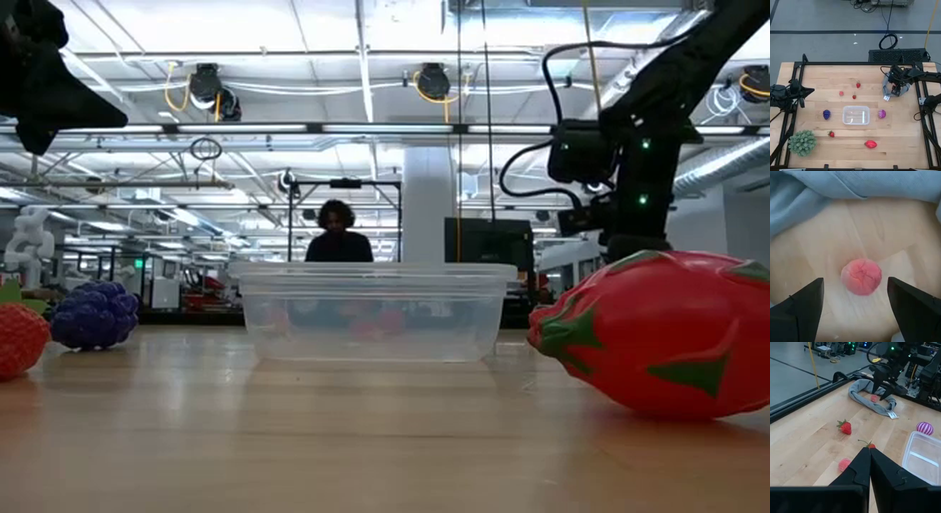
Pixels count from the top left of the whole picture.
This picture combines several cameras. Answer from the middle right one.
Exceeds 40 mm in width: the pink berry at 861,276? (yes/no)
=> no
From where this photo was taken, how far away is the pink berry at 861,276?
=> 10.9 cm
